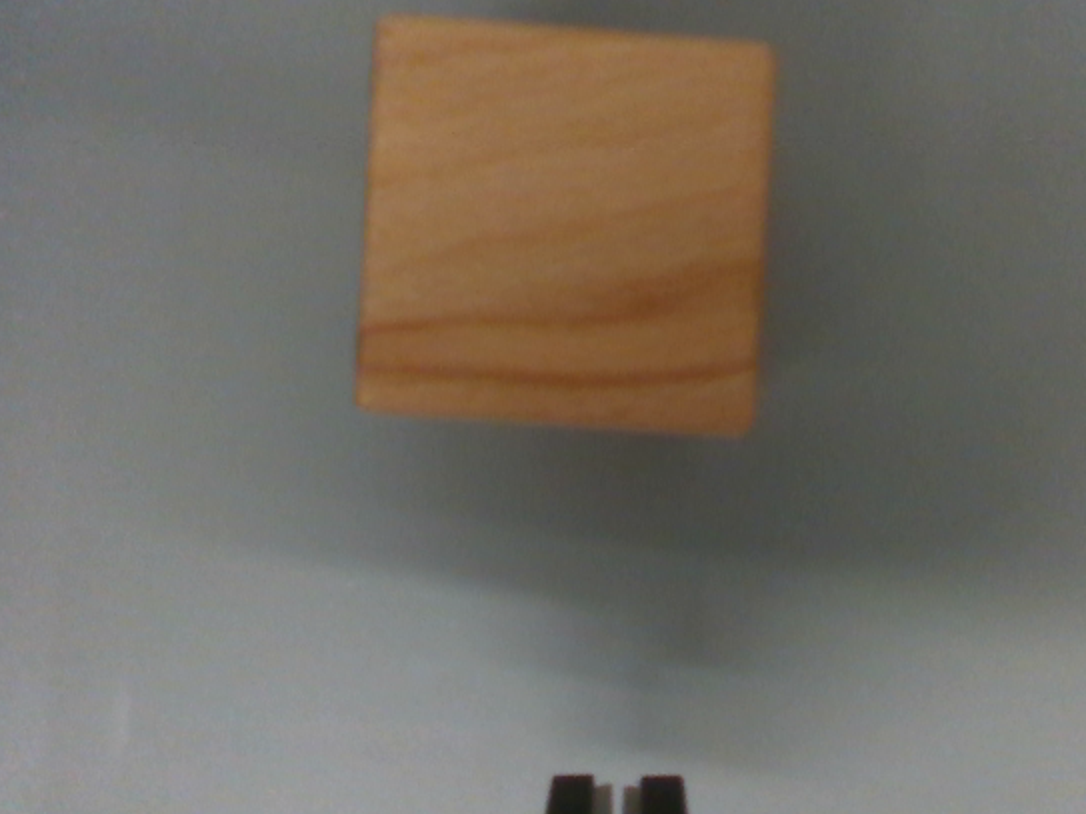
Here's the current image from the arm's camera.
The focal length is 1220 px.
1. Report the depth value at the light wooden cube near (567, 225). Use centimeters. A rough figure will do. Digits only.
13
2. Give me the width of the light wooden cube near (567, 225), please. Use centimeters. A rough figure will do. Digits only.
4
